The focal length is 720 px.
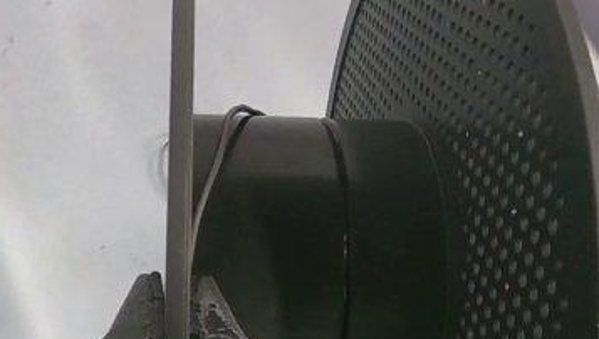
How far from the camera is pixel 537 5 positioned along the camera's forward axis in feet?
0.44

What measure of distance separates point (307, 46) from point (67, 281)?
31.1 centimetres

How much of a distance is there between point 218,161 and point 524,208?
0.209ft

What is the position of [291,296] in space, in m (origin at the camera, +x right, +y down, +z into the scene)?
(-0.002, 0.028, 0.160)

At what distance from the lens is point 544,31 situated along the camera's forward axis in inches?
5.21

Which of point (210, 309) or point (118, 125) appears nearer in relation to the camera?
point (210, 309)

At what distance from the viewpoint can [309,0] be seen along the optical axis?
26.76 inches

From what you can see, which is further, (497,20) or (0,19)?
(0,19)

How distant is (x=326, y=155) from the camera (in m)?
0.17

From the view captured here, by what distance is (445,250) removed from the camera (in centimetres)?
15.9

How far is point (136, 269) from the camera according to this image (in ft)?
1.57

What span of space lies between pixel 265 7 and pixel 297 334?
0.52 metres

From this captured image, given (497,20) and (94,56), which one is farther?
(94,56)

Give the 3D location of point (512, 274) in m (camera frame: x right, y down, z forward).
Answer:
(0.037, 0.019, 0.133)

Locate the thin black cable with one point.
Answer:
(212,172)

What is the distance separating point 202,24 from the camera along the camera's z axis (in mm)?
605

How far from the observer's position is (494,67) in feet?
0.48

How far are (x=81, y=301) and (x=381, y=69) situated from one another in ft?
1.04
